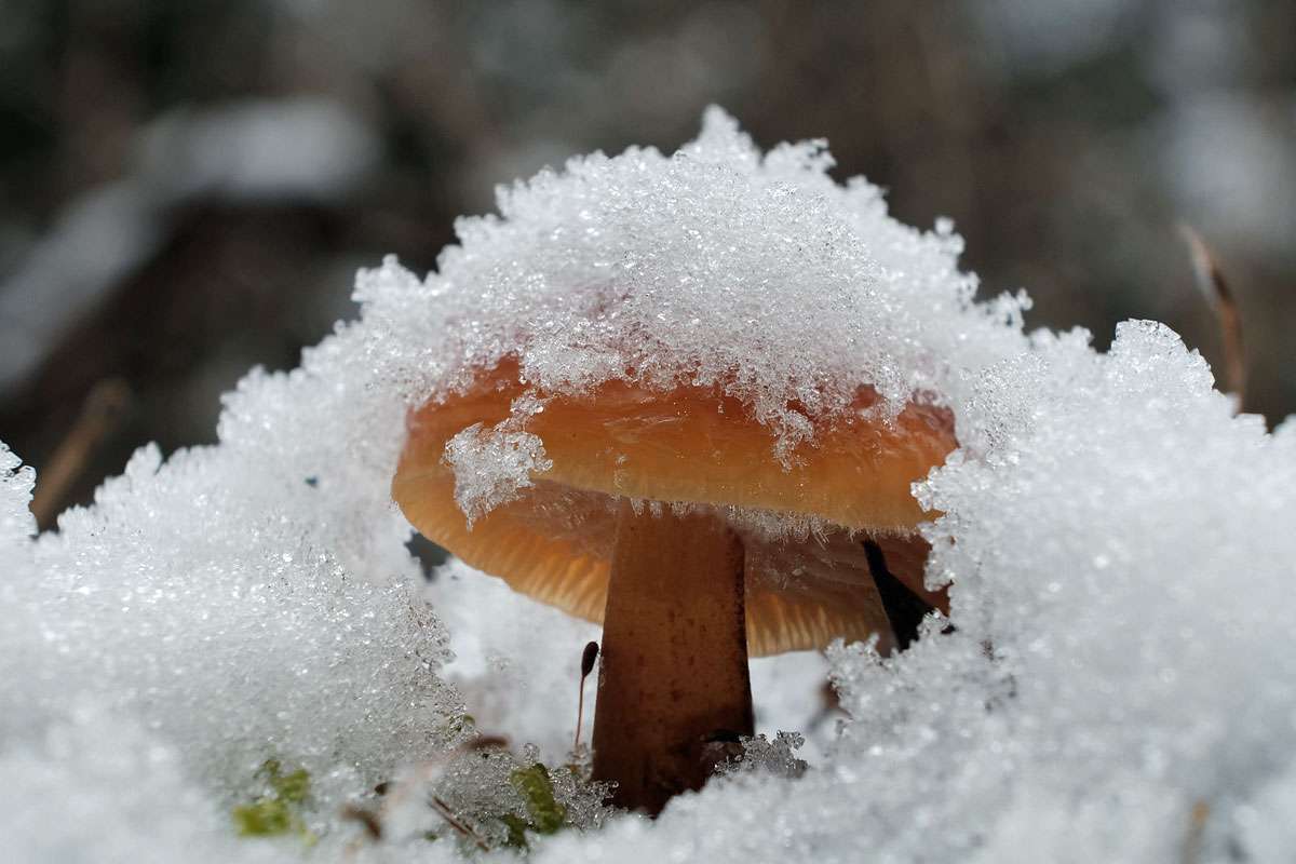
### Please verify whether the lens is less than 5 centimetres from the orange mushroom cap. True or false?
False

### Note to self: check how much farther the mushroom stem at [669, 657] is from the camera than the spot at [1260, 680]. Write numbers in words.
Four centimetres

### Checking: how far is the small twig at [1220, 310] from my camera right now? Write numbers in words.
Eleven centimetres

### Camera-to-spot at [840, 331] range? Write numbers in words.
Ten centimetres

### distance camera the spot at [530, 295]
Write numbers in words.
Ten centimetres

